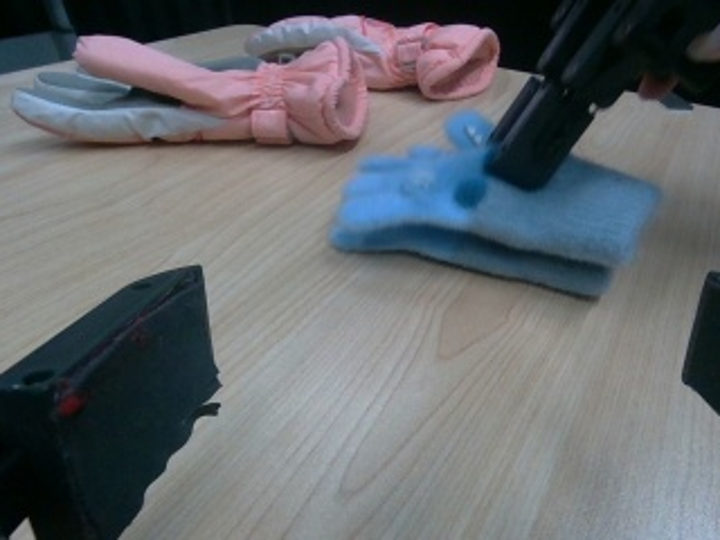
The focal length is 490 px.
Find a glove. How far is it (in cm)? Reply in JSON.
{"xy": [145, 97], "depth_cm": 30.4}
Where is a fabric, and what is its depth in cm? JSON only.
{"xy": [550, 237], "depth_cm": 19.1}
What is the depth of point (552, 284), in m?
0.204
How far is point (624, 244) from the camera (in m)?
0.183
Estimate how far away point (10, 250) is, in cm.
21.7
